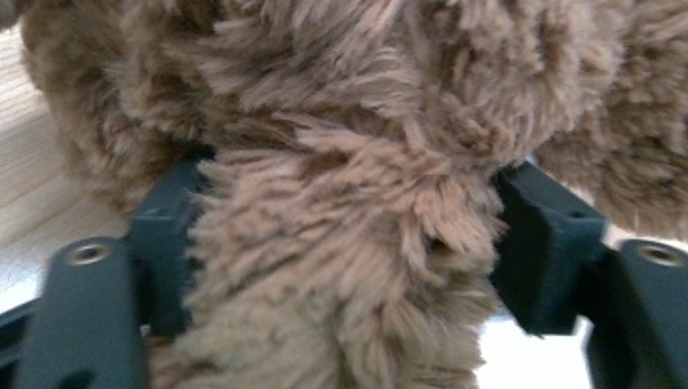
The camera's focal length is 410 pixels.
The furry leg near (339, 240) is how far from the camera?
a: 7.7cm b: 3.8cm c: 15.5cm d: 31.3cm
a: 7.7cm
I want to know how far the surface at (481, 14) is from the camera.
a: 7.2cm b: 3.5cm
a: 7.2cm
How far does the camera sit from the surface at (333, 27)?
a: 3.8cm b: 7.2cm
b: 7.2cm
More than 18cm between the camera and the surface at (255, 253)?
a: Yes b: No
b: No
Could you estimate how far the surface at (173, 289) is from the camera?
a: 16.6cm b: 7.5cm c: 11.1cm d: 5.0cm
b: 7.5cm
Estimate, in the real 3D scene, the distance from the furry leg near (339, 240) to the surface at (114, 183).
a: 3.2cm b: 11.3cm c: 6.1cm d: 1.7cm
c: 6.1cm
